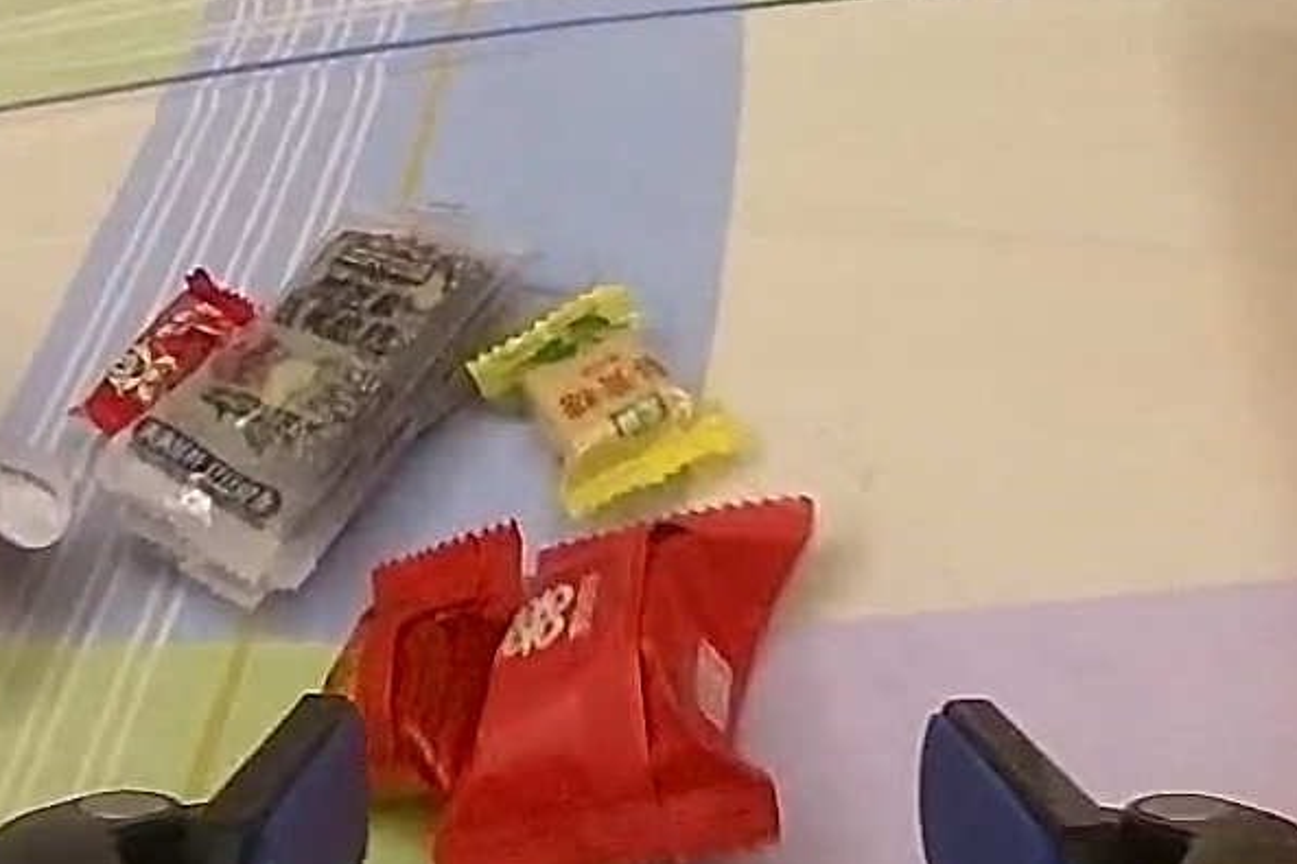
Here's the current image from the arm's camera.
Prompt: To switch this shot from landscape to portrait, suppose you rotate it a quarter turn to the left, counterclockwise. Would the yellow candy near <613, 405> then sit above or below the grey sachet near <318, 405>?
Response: Above

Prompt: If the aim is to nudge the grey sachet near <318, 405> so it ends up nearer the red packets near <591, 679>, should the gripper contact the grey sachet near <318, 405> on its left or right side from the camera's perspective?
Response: Left

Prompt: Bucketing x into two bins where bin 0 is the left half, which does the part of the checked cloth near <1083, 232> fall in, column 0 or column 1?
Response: Column 1

